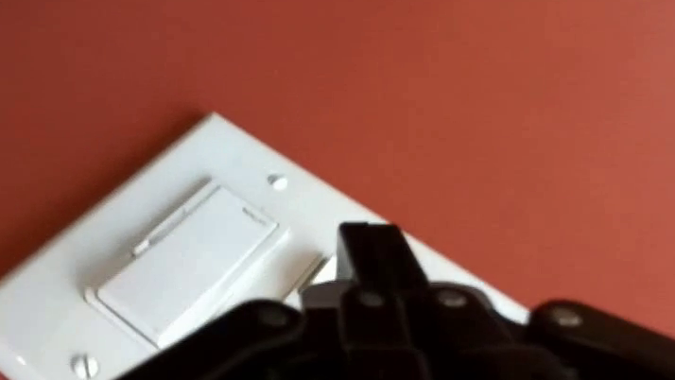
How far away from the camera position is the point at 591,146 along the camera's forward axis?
0.287m

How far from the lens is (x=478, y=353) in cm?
10.8

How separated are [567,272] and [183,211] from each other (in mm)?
132

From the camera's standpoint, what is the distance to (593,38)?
33.2 centimetres

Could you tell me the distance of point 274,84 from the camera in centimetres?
27.6

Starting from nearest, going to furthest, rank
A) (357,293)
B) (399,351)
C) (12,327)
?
(399,351) < (357,293) < (12,327)

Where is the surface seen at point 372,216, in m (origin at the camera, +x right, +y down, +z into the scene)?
(0.011, 0.009, 0.243)

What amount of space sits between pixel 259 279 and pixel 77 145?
8.6 centimetres

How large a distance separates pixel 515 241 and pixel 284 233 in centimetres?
8.2

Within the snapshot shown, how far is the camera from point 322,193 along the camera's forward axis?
24.4cm

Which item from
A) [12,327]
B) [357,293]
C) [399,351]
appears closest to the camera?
[399,351]

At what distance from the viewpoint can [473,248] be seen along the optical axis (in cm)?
24.7

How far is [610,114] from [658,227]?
5.5 centimetres

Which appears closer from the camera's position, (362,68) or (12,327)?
(12,327)

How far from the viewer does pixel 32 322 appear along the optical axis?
0.195 metres

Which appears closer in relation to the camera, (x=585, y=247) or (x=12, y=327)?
(x=12, y=327)

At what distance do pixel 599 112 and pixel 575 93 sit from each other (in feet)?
0.041

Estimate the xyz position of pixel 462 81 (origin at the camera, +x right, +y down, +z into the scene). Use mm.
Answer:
(51, -45, 296)

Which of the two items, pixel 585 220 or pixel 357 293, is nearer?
pixel 357 293

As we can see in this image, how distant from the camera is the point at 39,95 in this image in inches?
9.86

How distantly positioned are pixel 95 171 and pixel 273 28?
0.339ft

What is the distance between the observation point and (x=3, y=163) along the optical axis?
0.231 m

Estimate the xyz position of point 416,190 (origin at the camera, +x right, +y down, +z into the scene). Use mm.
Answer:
(28, 0, 257)
